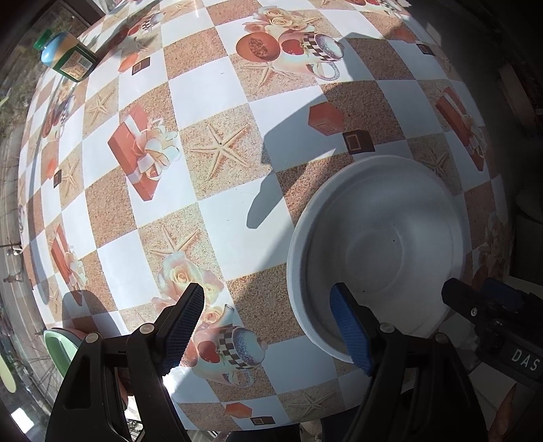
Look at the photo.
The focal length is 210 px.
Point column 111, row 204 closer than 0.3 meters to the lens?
yep
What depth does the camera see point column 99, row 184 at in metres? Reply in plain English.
That's 0.185 meters.
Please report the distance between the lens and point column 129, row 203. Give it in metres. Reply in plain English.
0.185 meters.
